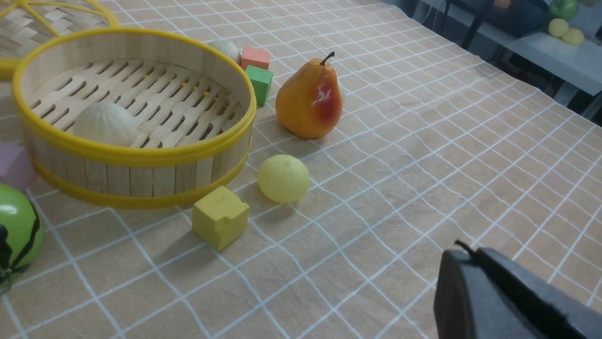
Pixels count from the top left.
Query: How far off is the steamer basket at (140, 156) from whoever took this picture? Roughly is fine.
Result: 350 mm
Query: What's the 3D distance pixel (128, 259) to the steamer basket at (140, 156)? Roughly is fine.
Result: 86 mm
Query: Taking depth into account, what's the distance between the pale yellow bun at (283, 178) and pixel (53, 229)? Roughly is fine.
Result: 203 mm
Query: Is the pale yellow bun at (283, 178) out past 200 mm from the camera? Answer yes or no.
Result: Yes
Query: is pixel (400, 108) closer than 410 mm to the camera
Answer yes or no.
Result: No
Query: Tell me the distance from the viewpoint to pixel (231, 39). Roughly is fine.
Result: 709 mm
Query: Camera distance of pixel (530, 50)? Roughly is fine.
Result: 1226 mm
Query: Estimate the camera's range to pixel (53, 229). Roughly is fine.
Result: 353 mm
